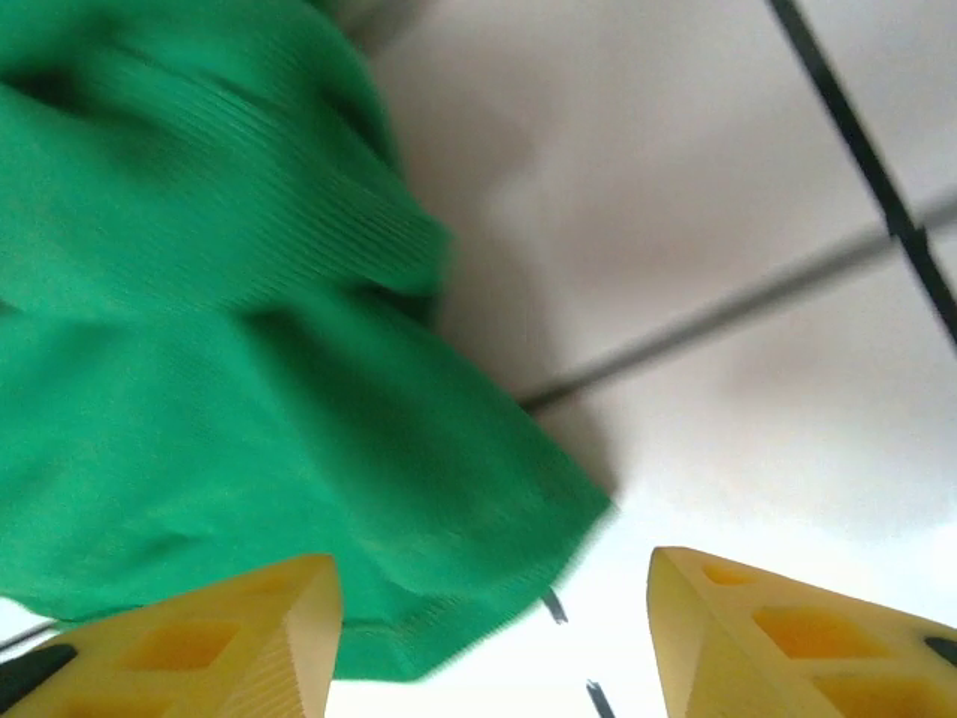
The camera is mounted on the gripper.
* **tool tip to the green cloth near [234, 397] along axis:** 2.5in
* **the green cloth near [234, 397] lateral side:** left
